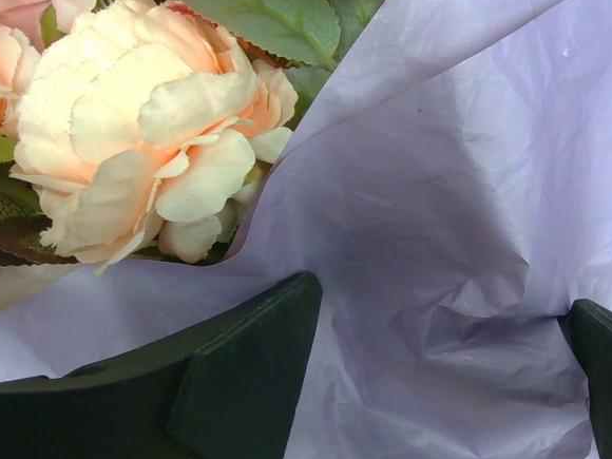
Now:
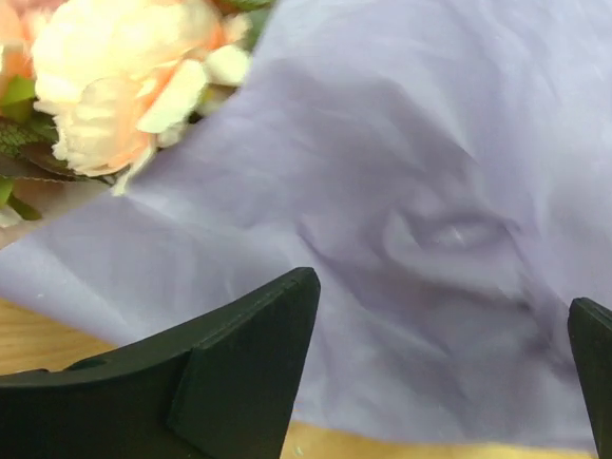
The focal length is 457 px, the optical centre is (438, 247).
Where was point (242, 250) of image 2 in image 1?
hidden
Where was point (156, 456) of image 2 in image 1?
on the gripper
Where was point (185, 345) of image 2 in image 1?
on the gripper
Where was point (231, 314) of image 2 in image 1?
on the gripper
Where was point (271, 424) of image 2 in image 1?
on the gripper
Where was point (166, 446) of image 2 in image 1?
on the gripper
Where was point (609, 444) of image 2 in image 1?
on the gripper
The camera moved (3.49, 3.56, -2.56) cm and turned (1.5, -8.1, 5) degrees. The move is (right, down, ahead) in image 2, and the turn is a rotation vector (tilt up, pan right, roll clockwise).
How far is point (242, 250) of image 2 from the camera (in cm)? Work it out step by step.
Same point in image 1: hidden, so can't triangulate
Depth ≈ 16.7 cm
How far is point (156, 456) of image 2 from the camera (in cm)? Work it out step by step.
Same point in image 1: it moves with the camera, so can't triangulate
Depth ≈ 7.1 cm
